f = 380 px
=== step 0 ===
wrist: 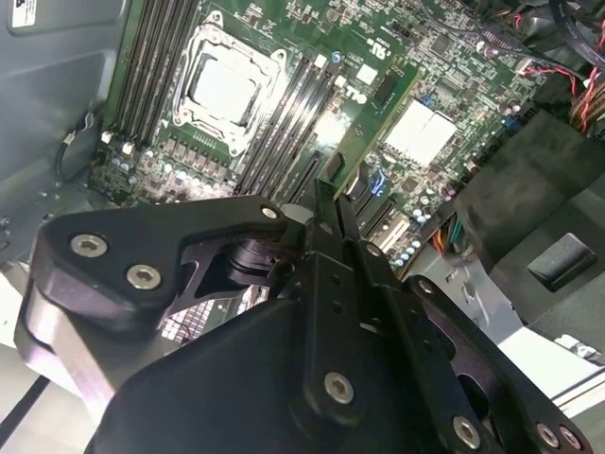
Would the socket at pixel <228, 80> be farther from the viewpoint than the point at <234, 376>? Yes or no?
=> Yes.
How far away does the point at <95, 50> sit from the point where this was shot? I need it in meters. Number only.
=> 0.279
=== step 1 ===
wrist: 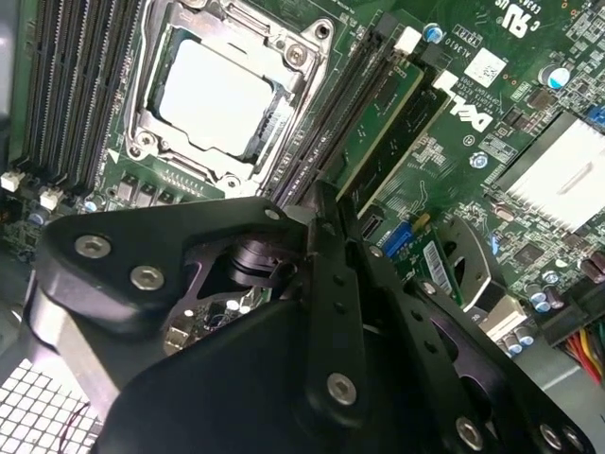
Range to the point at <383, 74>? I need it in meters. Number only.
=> 0.160
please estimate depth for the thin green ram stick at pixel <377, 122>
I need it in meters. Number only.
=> 0.159
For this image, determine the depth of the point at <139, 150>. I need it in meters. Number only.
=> 0.191
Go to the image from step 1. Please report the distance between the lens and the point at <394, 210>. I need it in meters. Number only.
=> 0.197
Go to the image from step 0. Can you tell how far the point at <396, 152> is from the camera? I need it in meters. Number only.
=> 0.326
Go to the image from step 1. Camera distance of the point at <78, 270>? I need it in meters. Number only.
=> 0.065
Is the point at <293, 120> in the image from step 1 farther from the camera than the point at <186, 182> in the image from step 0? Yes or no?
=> No.
